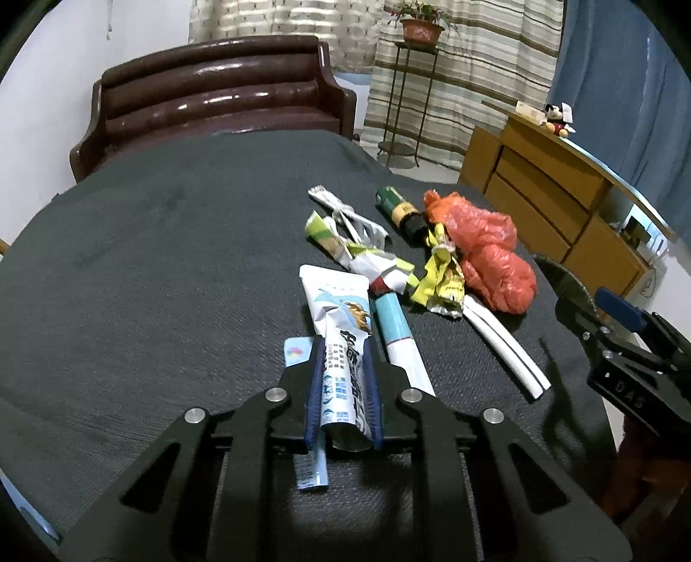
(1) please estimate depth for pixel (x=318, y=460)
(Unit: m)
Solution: ~0.091 metres
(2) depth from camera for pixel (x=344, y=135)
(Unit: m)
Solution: ~1.553 metres
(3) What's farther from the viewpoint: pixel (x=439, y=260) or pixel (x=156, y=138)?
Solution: Pixel (x=156, y=138)
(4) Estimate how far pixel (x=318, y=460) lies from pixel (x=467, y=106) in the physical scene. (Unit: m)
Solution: ~2.145 metres
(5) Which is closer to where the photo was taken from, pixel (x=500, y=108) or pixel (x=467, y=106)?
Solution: Pixel (x=500, y=108)
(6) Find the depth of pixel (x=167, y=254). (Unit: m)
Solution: ~0.181 metres
